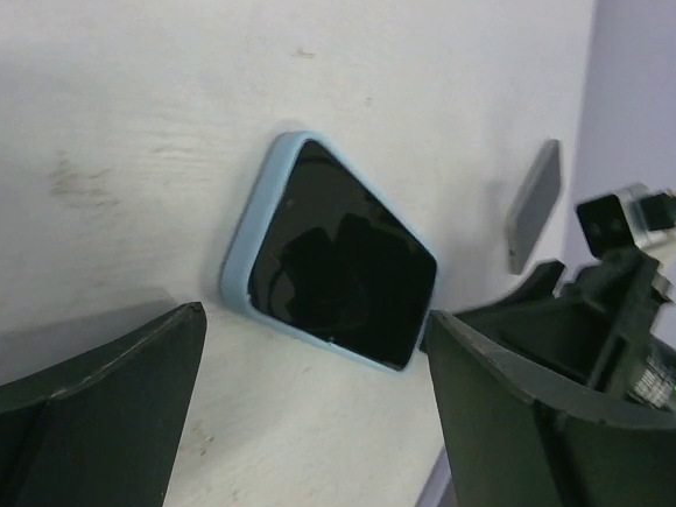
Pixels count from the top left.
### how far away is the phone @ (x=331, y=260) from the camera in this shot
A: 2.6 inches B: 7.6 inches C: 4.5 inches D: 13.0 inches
B

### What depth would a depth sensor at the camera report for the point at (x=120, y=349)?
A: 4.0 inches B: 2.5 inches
A

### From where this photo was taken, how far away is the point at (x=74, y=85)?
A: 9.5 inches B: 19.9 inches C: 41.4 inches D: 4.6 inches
D

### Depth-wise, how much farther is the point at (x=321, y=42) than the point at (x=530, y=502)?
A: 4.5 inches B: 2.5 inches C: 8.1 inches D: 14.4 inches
A

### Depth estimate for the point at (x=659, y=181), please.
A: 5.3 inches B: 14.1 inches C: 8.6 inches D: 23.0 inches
D

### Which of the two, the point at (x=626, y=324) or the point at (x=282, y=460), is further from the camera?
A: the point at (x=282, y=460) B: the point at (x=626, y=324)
B

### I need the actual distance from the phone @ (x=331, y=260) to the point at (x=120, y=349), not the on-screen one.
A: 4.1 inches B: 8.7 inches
A

